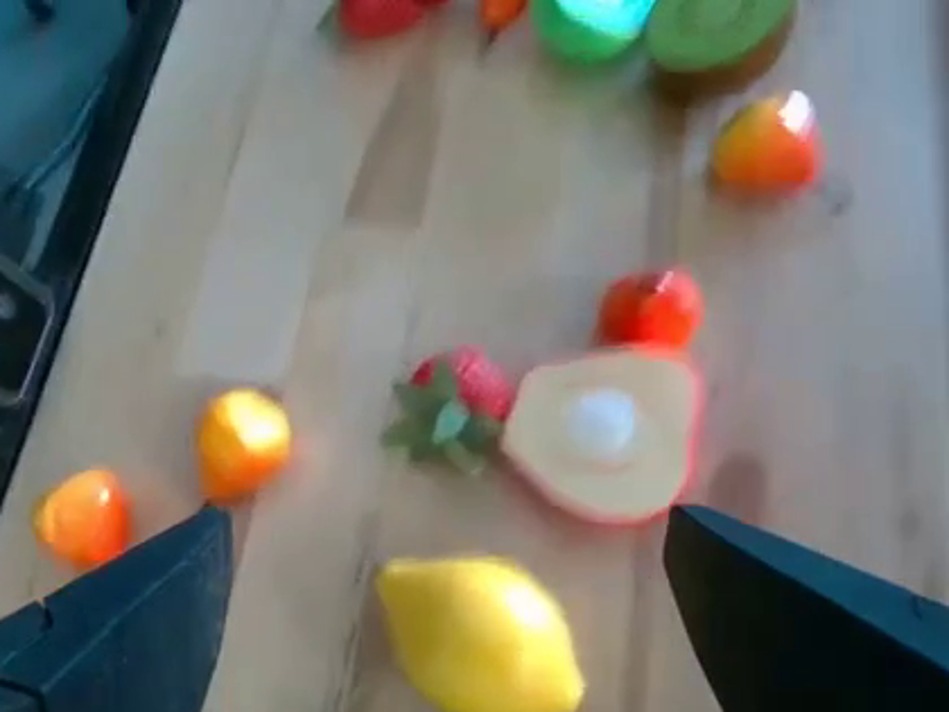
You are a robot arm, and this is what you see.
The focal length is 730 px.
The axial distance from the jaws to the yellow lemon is 2.4 in.
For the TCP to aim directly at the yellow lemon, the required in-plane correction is 0.5 in right and 2.7 in down.
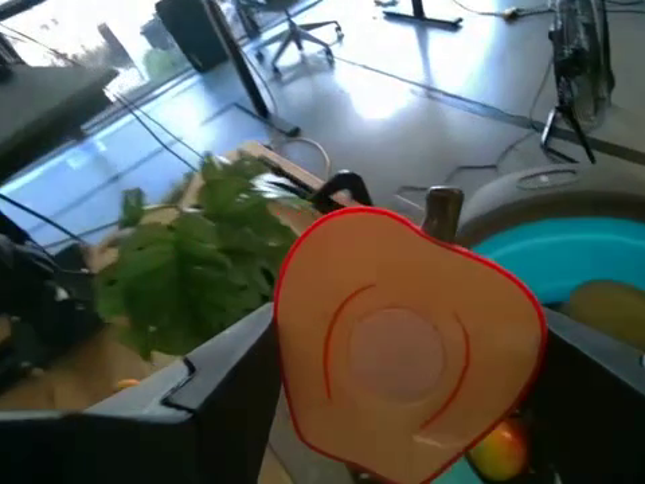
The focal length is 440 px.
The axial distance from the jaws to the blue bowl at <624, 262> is 4.9 in.
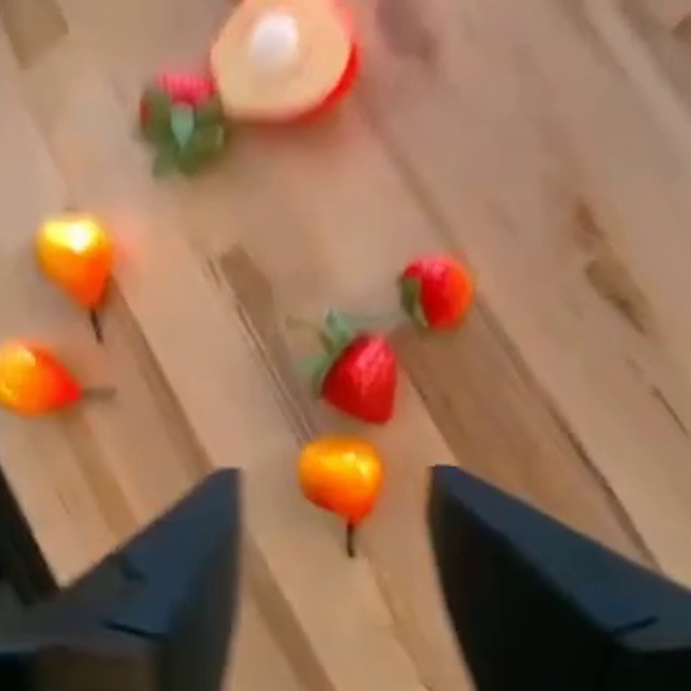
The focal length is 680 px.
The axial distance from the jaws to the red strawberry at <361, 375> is 5.0 in.
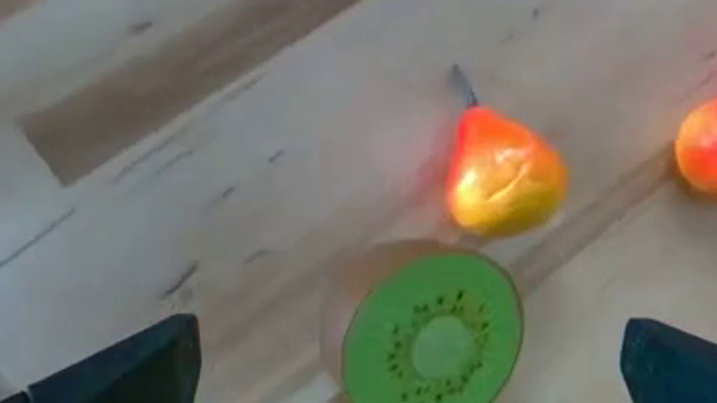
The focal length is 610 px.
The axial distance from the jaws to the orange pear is 2.2 in.
